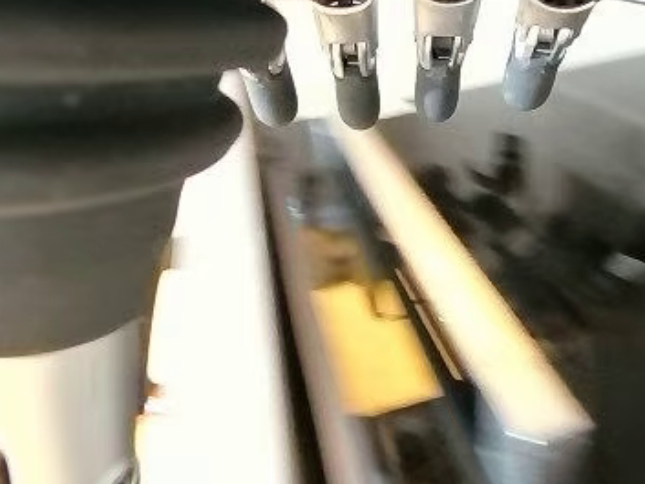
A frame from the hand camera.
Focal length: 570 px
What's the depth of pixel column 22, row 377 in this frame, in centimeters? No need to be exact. 7
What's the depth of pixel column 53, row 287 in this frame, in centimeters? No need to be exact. 6
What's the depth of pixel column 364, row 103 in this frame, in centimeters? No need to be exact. 19
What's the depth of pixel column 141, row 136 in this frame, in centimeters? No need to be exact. 6
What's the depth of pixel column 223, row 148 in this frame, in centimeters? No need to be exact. 7
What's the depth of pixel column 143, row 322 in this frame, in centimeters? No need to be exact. 8
